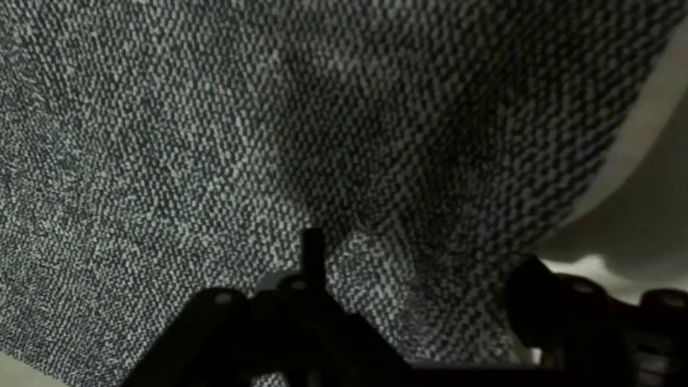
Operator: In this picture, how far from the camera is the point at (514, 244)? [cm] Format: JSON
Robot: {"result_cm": 14.4}
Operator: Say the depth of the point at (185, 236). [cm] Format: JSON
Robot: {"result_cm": 20.1}
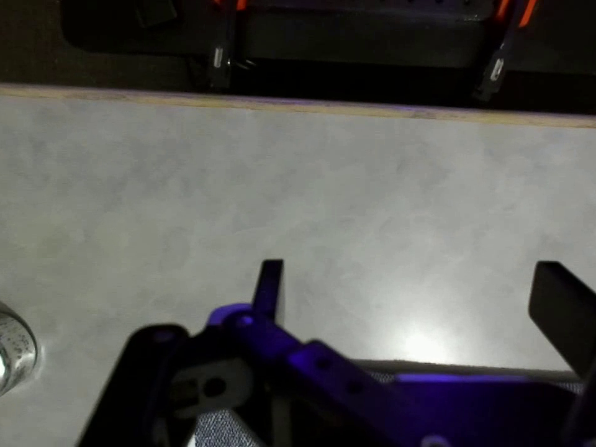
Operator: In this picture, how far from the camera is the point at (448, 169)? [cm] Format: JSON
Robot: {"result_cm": 41.9}
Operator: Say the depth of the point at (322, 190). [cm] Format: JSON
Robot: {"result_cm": 43.3}
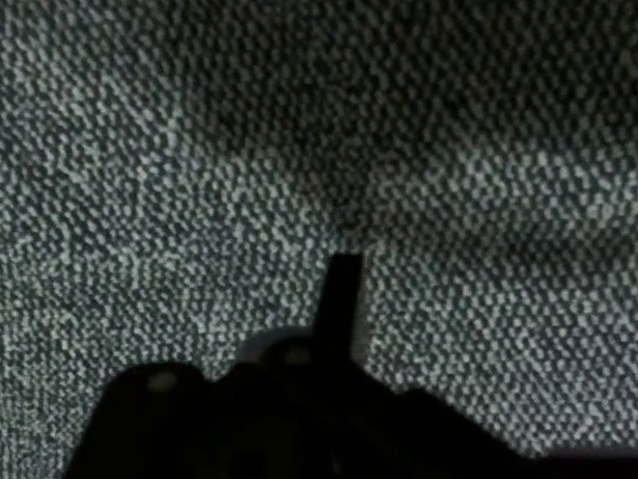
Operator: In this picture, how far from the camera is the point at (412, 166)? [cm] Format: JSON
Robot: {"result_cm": 16.9}
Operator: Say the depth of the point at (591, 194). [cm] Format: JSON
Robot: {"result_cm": 16.2}
